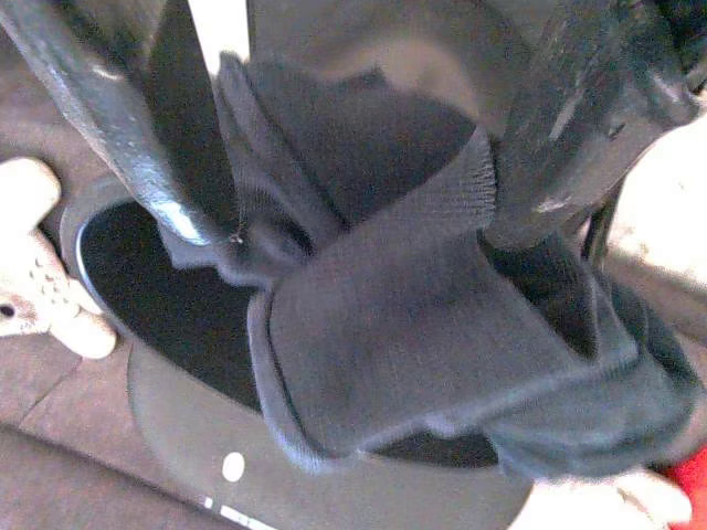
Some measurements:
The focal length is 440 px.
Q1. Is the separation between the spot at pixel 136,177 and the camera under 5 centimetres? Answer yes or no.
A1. no

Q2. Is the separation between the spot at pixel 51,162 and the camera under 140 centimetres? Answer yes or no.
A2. yes

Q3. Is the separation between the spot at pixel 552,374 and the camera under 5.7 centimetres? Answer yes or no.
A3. no

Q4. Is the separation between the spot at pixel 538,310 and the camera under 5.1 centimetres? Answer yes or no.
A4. no

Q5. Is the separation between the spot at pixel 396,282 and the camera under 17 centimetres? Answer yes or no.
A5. yes

